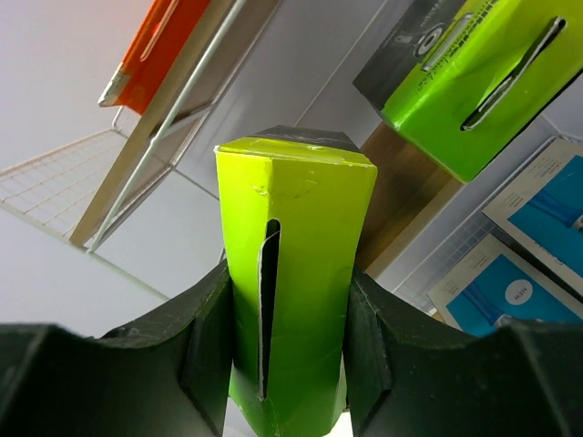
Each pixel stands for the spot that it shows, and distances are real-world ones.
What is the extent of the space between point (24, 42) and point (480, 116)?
439 mm

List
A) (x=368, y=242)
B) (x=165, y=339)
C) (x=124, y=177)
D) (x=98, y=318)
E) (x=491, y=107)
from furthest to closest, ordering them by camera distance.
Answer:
(x=98, y=318), (x=368, y=242), (x=124, y=177), (x=491, y=107), (x=165, y=339)

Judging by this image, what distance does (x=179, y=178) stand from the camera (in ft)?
1.385

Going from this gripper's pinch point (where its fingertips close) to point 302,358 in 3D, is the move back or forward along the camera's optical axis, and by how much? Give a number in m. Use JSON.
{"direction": "back", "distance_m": 0.033}

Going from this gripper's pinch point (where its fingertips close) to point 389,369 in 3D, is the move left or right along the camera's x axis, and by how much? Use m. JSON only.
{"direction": "right", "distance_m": 0.022}

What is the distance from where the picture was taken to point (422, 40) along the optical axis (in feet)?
0.736

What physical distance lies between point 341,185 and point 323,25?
0.313 meters

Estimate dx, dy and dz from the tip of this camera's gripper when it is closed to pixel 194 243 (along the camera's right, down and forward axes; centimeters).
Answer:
(-12.6, 1.7, 33.6)

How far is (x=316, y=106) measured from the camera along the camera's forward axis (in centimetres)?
39.0

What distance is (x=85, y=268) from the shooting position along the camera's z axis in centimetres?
51.6

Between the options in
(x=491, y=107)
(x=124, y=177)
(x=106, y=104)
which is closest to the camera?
(x=491, y=107)

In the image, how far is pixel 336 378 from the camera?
123 millimetres

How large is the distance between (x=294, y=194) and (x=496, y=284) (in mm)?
378

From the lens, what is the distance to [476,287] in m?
0.411

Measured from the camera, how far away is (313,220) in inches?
4.02

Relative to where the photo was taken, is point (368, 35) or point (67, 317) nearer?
point (368, 35)

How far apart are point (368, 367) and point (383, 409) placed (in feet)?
0.047

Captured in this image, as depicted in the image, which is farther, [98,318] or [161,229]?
[98,318]

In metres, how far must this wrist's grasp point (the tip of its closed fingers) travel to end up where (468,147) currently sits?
0.114

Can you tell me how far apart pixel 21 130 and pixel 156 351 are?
47.5 centimetres

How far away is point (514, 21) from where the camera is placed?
0.158 meters

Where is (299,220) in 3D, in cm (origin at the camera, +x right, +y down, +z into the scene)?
(0.3, 0.1, 10.1)

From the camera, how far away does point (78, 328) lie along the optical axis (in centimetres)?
57.4

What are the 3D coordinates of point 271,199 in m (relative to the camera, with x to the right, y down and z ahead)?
(-0.005, -0.005, 0.098)

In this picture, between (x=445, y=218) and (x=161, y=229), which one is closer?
(x=445, y=218)

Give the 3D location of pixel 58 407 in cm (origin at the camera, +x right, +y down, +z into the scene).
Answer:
(-2.7, 2.2, 4.1)

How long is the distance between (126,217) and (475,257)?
393 mm
